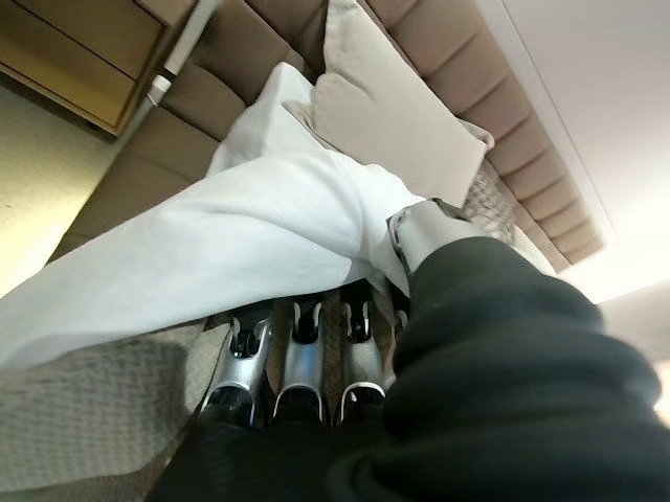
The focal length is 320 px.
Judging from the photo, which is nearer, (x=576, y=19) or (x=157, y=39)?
(x=157, y=39)

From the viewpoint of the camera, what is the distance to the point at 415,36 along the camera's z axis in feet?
2.880

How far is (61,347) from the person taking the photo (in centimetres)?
8.2

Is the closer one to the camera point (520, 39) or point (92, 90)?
point (92, 90)

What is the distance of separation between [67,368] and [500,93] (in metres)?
1.239

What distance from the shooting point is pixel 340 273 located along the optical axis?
0.102 m

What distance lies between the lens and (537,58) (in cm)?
105.6

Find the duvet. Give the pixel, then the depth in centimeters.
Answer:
(263, 231), 9.3 centimeters

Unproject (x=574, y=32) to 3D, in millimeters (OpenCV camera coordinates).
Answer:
(789, -707, 995)

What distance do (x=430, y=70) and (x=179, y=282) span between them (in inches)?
42.70

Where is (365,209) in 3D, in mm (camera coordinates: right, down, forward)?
(13, -15, 100)

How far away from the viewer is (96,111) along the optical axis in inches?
28.20

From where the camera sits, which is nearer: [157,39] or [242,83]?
[157,39]

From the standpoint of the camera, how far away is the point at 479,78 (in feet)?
3.179

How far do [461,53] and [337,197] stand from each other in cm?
106.6

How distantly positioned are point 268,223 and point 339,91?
2.505 ft

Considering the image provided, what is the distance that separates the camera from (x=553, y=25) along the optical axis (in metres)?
0.984

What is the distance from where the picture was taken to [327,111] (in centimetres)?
73.8
